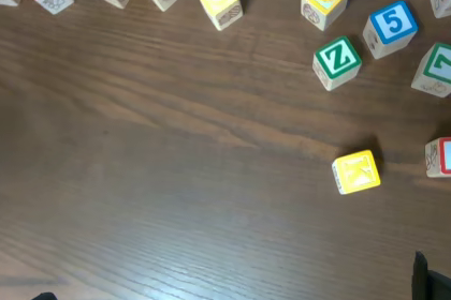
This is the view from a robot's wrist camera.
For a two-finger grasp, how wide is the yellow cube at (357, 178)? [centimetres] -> Roughly 3.3 cm.
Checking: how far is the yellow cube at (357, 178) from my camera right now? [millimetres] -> Roughly 287 mm.
